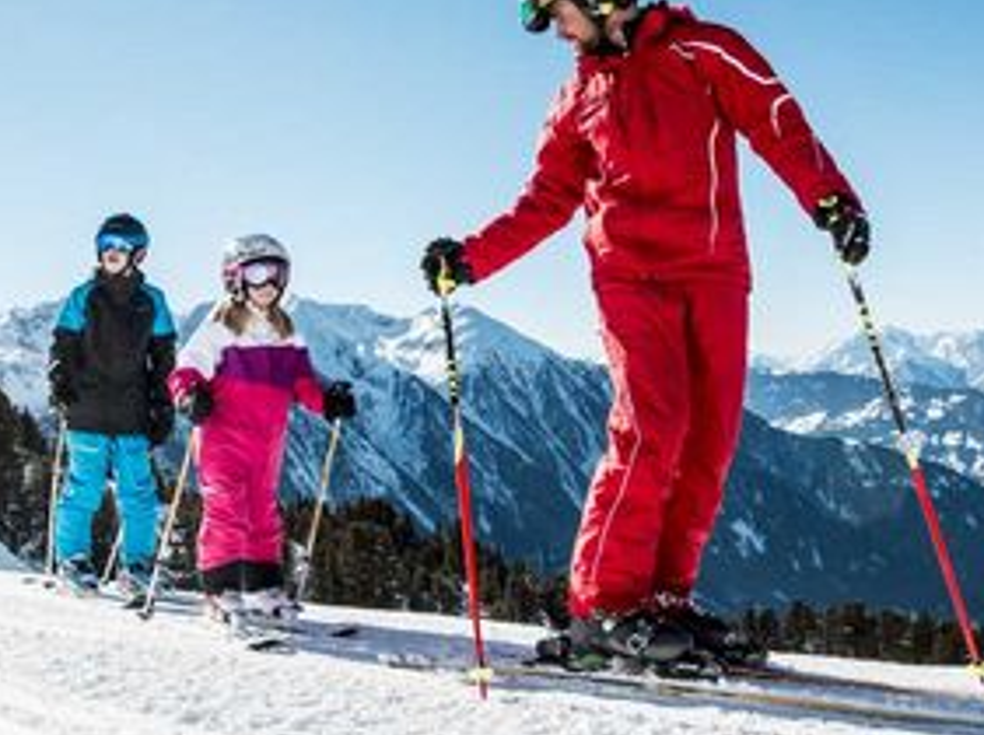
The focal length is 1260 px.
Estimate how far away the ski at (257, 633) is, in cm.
623.4
